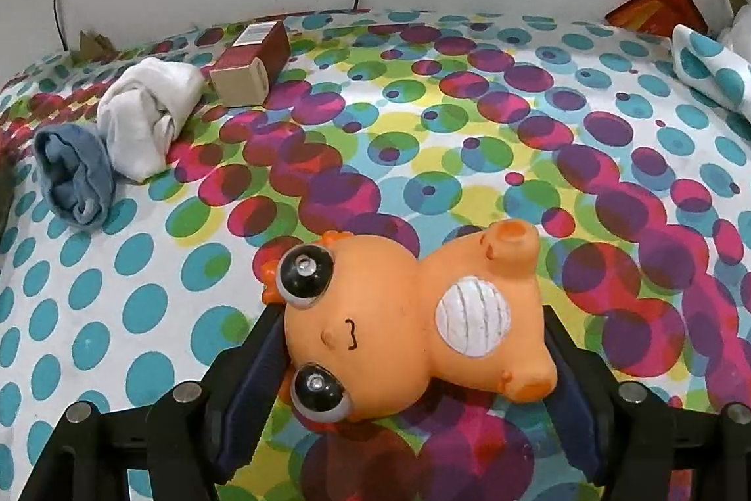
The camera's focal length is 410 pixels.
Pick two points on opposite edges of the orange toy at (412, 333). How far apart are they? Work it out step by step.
True size ~ 4.0 cm
Edges: (401, 244), (420, 398)
Size in the image = sqrt((420 - 401)**2 + (398 - 244)**2) = 155 px
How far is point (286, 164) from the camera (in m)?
0.192
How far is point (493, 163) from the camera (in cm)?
18.1
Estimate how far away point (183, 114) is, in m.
0.211
